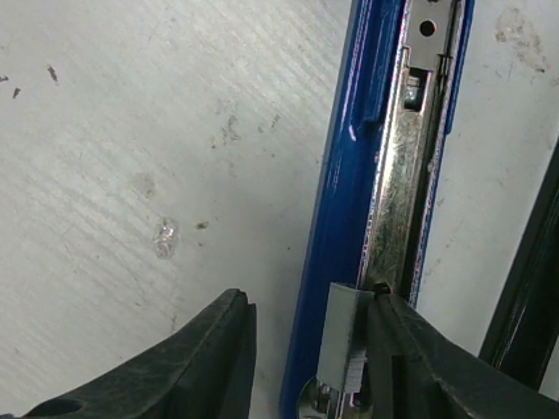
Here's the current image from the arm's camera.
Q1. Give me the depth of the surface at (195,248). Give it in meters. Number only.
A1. 0.175

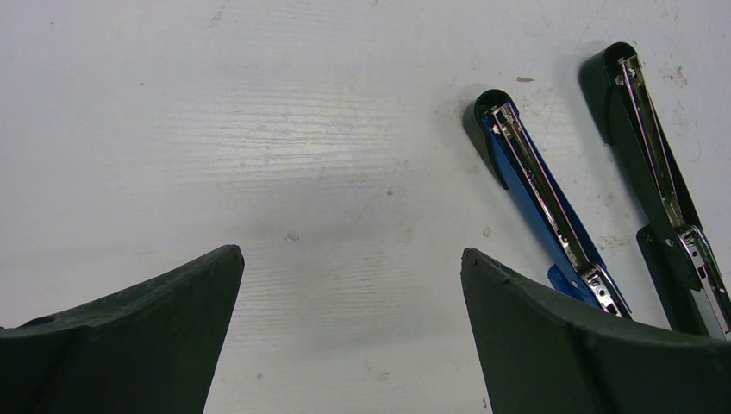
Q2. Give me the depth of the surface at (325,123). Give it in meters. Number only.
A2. 0.242

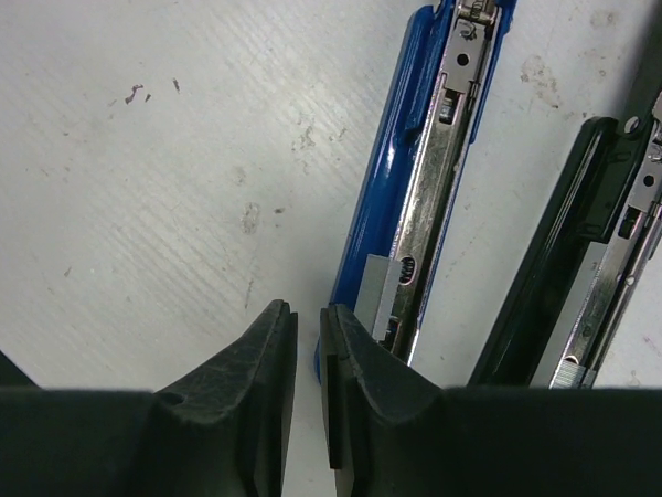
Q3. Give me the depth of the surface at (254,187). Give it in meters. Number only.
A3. 0.182

